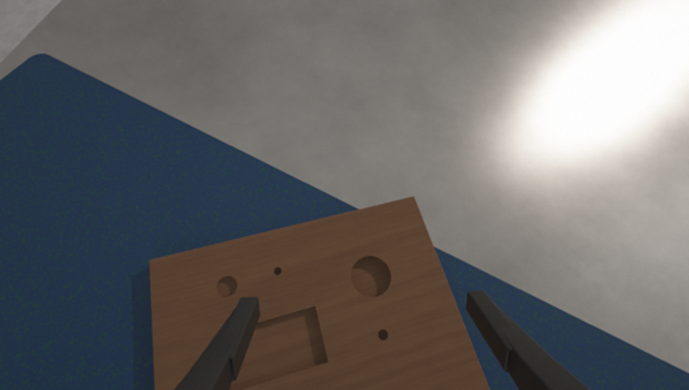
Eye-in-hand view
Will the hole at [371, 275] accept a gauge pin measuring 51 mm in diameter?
no
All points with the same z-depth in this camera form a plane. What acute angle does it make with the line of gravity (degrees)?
66
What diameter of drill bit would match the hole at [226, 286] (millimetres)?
13
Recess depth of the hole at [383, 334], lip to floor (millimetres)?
3
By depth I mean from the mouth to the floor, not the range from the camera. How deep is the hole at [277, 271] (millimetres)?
3
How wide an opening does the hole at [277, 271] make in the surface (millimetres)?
5
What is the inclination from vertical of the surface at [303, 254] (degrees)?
90
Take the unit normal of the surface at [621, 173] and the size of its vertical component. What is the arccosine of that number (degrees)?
0
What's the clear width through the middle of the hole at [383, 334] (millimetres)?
6
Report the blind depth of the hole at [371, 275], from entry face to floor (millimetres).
6
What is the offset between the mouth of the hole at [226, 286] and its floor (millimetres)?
3
